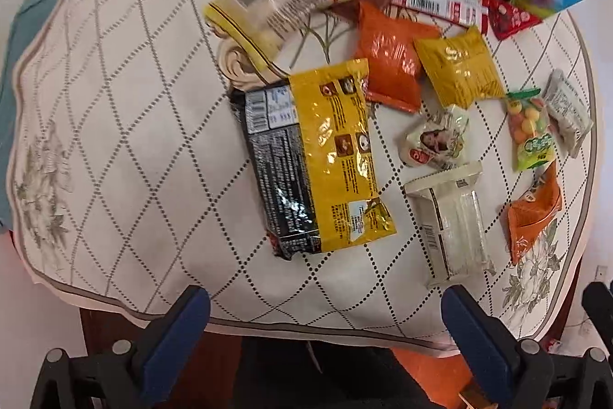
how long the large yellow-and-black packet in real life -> 6.1 in
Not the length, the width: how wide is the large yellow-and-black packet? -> 3.7 in
